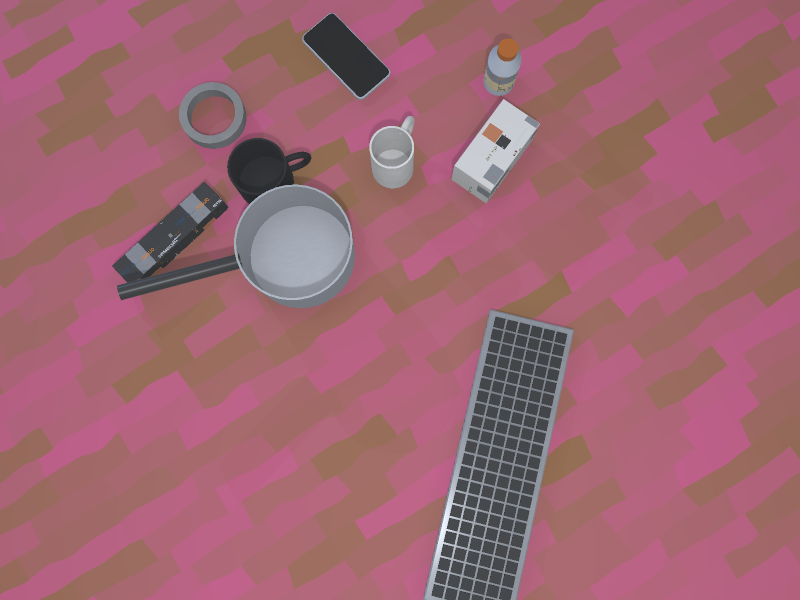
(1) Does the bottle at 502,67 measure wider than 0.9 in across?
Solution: yes
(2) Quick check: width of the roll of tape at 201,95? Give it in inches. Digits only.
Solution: 3.9
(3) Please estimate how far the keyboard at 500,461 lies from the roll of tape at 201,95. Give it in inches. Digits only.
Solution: 29.0
